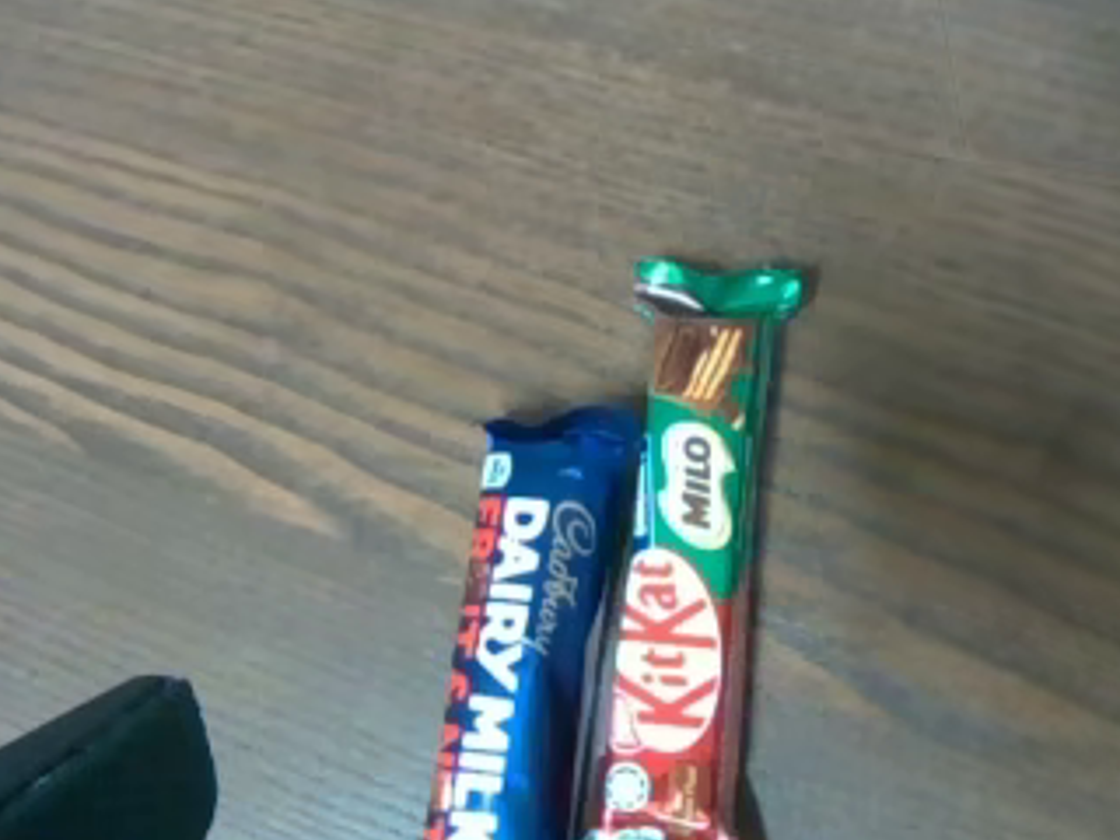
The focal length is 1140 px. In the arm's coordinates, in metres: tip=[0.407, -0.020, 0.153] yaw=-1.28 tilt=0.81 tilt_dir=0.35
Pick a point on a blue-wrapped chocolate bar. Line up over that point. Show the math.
Blue-wrapped chocolate bar: at (558, 463)
Going straight down, the gripper lands at: (757, 757)
Gap right in the image ≈ -0.043 m
Gap up in the image ≈ 0.061 m
Image right, in the arm's axes = (cos(yaw), sin(yaw)) = (cos(-1.28), sin(-1.28)) = (0.287, -0.958)
Image up, in the arm's axes = (-sin(yaw), cos(yaw)) = (0.958, 0.287)
Move = gap right × image right + gap up × image up = -0.043 × (0.287, -0.958) + 0.061 × (0.958, 0.287) = (0.046, 0.059) m
Target = tip + move = (0.407, -0.020) + (0.046, 0.059) = (0.453, 0.039) m
Length of the move = √(0.046² + 0.059²) = 0.075 m
Lined up before the move (within 0.02 m)? 0.075 ≥ 0.02, so no
